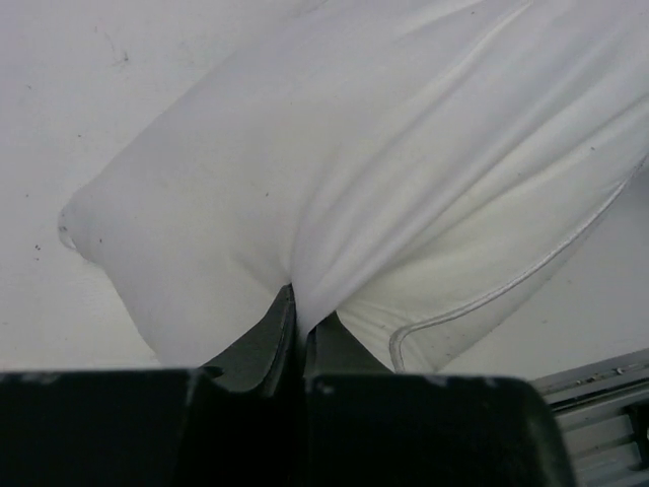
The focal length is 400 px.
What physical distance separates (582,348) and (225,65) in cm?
50.0

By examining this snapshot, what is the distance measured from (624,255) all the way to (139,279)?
0.540 m

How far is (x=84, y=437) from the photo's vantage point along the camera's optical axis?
3.0cm

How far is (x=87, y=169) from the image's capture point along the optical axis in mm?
388

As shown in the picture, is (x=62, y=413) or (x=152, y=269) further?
(x=152, y=269)

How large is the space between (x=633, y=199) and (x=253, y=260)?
459mm

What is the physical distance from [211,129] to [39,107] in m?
0.178

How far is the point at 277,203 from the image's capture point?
359 mm

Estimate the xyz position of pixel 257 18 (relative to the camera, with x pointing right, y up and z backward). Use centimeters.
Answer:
(-7.4, 25.7, -44.7)

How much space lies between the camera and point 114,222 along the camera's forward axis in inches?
14.79

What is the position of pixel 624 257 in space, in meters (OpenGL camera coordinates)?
(0.358, -0.013, -0.469)

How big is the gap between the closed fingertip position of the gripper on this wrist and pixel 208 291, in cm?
24.0

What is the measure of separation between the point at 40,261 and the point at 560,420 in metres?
0.551

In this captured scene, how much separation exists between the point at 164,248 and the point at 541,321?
1.324 feet

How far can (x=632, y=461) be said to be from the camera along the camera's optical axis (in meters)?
0.433

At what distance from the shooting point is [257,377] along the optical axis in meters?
0.069

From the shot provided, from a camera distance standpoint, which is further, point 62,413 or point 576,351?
point 576,351

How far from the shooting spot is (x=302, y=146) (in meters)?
0.356

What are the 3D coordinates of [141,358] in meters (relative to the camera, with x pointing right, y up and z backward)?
(-0.168, -0.104, -0.366)

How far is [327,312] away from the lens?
11.3 centimetres

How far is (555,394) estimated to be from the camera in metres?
0.431

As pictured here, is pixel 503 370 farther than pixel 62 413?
Yes

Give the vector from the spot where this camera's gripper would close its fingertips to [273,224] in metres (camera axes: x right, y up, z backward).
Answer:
(-0.039, 0.037, -0.210)

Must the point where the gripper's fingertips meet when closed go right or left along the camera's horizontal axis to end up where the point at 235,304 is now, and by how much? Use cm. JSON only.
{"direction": "left", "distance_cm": 7.4}

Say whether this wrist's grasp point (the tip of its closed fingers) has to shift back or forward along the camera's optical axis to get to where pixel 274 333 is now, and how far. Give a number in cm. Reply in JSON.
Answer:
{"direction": "back", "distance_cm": 5.2}
